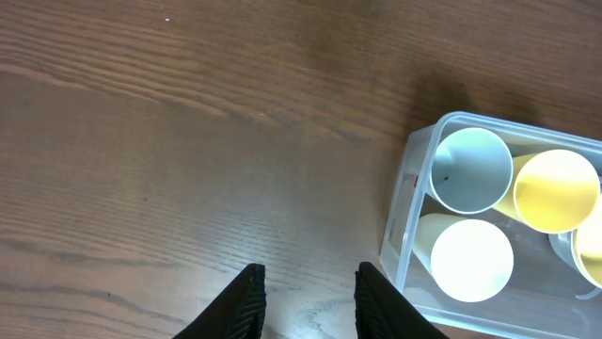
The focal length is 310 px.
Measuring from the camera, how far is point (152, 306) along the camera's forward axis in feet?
1.185

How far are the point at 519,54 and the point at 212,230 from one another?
1.373 feet

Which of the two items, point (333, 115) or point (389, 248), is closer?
point (389, 248)

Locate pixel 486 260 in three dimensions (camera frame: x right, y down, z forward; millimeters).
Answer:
(167, 82, 276)

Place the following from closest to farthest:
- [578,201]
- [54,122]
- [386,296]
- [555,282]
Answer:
[386,296] < [578,201] < [54,122] < [555,282]

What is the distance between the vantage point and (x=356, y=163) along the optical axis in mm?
359

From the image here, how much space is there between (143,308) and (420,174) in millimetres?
348

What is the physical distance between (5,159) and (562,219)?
0.587 m

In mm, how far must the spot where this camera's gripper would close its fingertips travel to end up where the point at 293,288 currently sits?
291

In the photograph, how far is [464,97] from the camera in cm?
35.9

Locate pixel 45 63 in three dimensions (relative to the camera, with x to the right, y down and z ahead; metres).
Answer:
(-0.291, -0.120, 0.342)

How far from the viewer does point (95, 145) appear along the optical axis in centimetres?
34.9

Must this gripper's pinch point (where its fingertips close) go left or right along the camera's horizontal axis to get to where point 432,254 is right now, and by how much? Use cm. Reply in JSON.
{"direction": "right", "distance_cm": 11.8}

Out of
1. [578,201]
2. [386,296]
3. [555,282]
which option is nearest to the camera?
[386,296]

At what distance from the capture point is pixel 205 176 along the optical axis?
355 millimetres

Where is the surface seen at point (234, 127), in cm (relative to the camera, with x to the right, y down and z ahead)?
(-7.9, -4.9, 35.3)

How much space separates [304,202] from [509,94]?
0.276 meters

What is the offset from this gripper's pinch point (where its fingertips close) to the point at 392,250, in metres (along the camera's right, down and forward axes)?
(0.092, 0.049, 0.217)

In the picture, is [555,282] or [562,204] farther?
[555,282]

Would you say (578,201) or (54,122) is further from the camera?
(54,122)

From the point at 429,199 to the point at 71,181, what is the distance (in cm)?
41.5

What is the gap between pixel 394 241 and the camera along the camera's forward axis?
314 mm

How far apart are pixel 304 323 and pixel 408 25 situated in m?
0.373

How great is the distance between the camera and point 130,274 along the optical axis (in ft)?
1.175

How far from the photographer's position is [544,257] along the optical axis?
0.373 m

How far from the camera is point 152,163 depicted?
352mm

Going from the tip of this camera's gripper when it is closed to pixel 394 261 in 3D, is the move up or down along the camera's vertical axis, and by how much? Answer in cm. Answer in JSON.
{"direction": "down", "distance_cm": 5.6}
